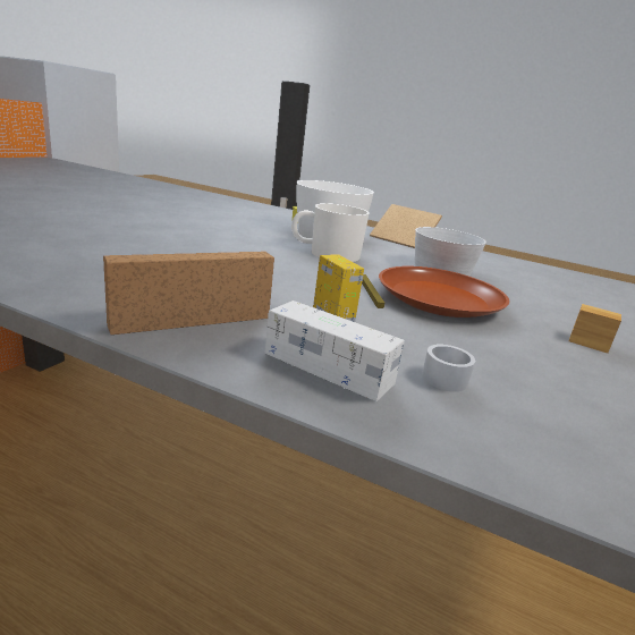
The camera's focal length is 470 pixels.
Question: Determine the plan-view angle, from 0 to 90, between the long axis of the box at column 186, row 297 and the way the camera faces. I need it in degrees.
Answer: 57

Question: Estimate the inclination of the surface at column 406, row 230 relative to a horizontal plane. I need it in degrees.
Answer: 37

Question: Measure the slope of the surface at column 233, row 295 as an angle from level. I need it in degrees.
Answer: 90

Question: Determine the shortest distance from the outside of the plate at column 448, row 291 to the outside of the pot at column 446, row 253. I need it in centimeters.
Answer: 1.5

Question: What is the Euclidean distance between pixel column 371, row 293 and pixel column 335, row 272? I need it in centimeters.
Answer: 15.6

